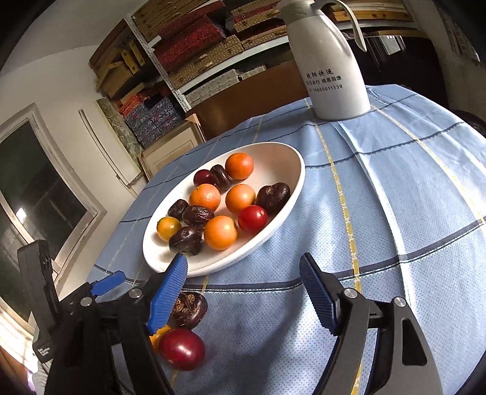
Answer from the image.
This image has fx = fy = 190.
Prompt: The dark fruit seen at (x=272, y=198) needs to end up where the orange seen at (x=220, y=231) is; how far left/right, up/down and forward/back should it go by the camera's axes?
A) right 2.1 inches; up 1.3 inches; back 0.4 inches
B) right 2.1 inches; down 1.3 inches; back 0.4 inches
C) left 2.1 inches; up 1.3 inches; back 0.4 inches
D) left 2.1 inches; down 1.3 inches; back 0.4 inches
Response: D)

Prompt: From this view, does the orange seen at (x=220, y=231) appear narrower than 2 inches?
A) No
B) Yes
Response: B)

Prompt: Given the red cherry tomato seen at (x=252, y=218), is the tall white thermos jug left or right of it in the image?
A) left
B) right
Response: B)

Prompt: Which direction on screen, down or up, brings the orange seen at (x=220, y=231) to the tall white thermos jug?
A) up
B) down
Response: A)

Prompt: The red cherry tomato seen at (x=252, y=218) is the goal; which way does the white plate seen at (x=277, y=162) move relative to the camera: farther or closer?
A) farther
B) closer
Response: B)

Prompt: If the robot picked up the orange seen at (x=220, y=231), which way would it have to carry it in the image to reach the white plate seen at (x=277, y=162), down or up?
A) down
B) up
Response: B)

